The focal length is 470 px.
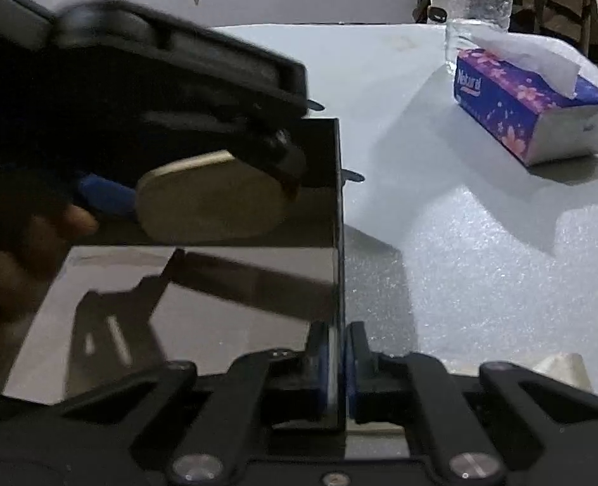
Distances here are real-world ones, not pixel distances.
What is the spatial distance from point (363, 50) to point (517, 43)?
0.747 feet

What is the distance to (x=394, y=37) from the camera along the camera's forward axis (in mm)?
550

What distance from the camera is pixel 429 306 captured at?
0.23 meters

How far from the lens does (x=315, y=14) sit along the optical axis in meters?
1.12

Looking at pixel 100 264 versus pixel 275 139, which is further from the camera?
pixel 100 264

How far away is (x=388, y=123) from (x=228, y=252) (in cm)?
19.1

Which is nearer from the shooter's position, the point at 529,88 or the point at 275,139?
the point at 275,139

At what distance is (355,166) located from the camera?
335 millimetres

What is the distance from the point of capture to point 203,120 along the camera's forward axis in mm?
146

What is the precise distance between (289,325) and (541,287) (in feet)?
0.46

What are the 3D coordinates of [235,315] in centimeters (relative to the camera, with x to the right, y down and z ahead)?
(-3.2, 3.7, 23.7)

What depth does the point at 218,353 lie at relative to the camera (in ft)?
0.72

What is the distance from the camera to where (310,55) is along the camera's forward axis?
504 millimetres

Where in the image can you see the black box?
(337,219)

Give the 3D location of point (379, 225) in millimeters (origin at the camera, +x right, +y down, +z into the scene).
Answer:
(49, -11, 286)

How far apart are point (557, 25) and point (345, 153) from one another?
38.27 inches

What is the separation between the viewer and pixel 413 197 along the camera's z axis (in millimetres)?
303

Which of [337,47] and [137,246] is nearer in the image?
[137,246]
